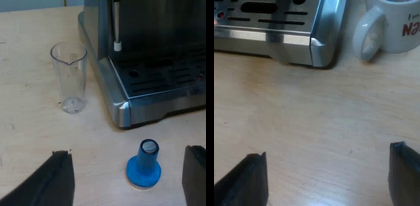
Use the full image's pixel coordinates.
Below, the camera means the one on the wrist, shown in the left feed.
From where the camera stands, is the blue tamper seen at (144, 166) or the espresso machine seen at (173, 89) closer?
blue tamper
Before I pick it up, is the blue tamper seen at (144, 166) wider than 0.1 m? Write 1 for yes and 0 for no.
0
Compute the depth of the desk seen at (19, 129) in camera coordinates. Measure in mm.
421
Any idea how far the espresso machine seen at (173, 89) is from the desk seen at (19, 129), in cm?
25.8
